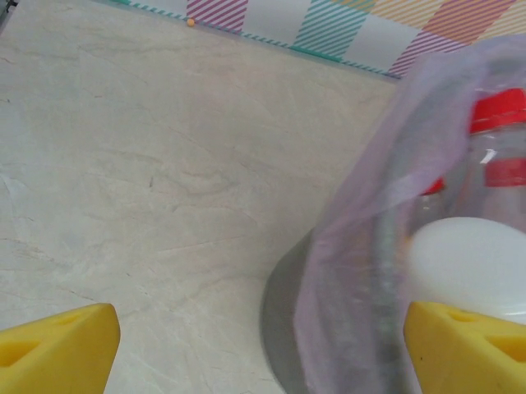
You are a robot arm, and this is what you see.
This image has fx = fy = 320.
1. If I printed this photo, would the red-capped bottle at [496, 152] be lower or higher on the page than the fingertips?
higher
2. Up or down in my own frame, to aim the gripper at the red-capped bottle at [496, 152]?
up
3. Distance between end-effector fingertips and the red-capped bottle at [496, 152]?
0.151 m
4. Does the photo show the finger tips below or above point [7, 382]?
above
